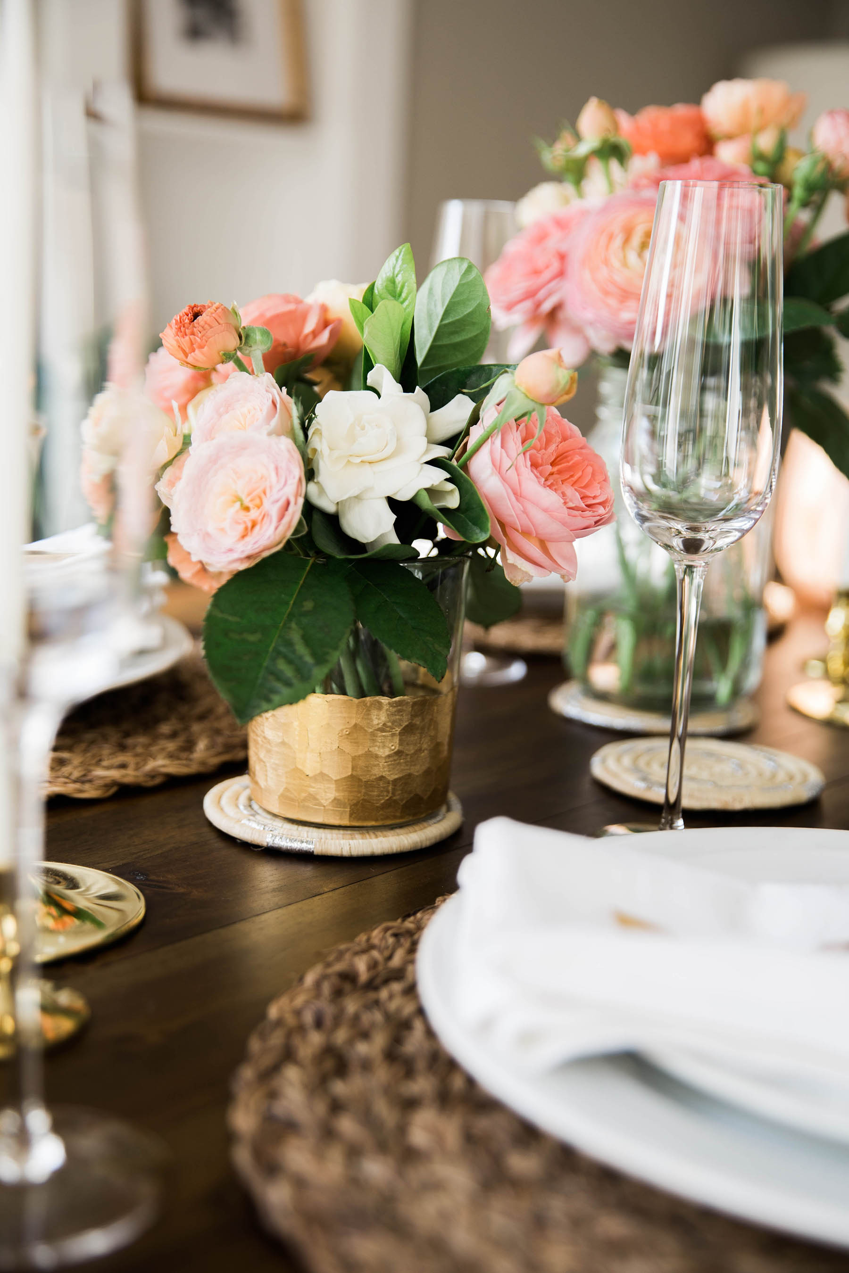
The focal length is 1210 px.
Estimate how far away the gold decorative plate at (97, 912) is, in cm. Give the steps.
Opposite edges: (37, 911), (145, 911)
Actual span ≈ 4.8 cm
Span in the image = 145 - 37 = 108 px
Distance = focal length · actual span / span in the image = 1210 · 4.8 / 108 = 53.8 cm
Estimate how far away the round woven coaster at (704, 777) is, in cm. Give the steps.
Opposite edges: (590, 771), (823, 778)
Actual span ≈ 15.9 cm
Span in the image = √((823 - 590)² + (778 - 771)²) = 233 px
Distance = focal length · actual span / span in the image = 1210 · 15.9 / 233 = 82.6 cm
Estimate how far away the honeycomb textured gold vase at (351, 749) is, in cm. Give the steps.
Opposite edges: (249, 763), (451, 754)
Actual span ≈ 10.9 cm
Span in the image = √((451 - 249)² + (763 - 754)²) = 202 px
Distance = focal length · actual span / span in the image = 1210 · 10.9 / 202 = 65.3 cm
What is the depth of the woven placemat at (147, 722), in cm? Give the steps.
Opposite edges: (46, 792), (224, 700)
Actual span ≈ 13.1 cm
Span in the image = √((224 - 46)² + (792 - 700)²) = 200 px
Distance = focal length · actual span / span in the image = 1210 · 13.1 / 200 = 79.3 cm
